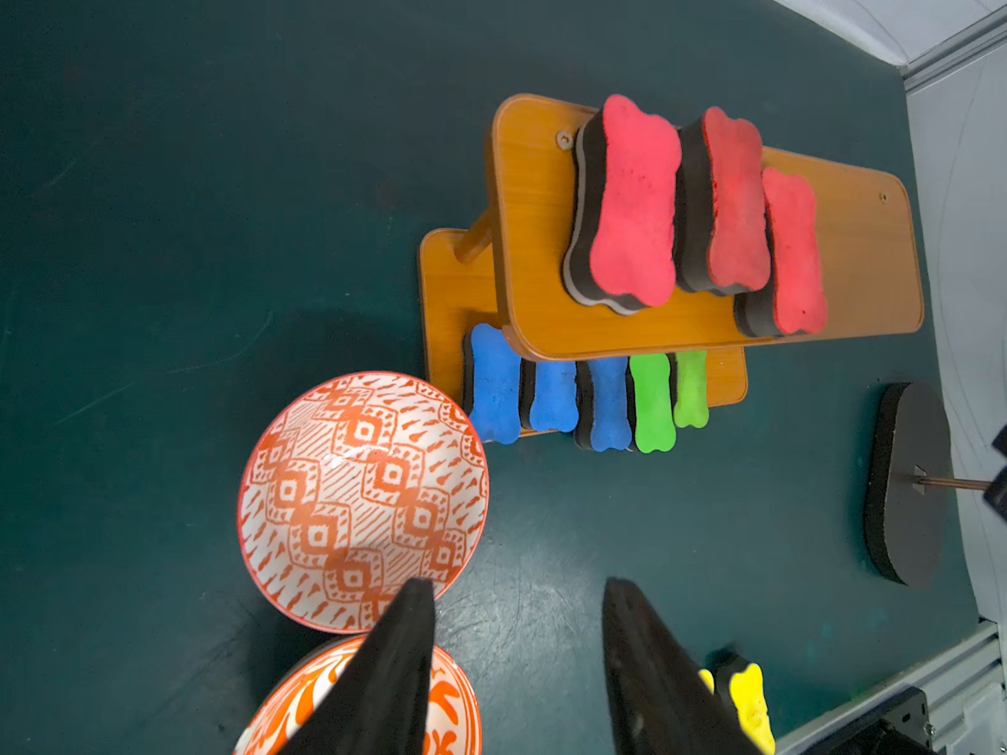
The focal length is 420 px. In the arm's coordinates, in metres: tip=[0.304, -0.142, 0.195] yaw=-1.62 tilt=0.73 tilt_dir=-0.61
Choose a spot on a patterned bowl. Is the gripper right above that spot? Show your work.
Patterned bowl: at (365, 483)
Where the gripper would land: (395, 494)
Offset right in the image: about -0.017 m
Offset up in the image: about 0.006 m
Image right, in the arm's axes = (cos(yaw), sin(yaw)) = (cos(-1.62), sin(-1.62)) = (-0.049, -0.999)
Image up, in the arm's axes = (-sin(yaw), cos(yaw)) = (0.999, -0.049)
Move = offset right * image right + offset up * image up = -0.017 * (-0.049, -0.999) + 0.006 * (0.999, -0.049) = (0.007, 0.017) m
New position = tip + move = (0.304, -0.142) + (0.007, 0.017) = (0.311, -0.125) m
Distance to move = sqrt(0.007^2 + 0.017^2) = 0.018 m
Lined up (within 0.02 m)? 0.018 < 0.02, so yes
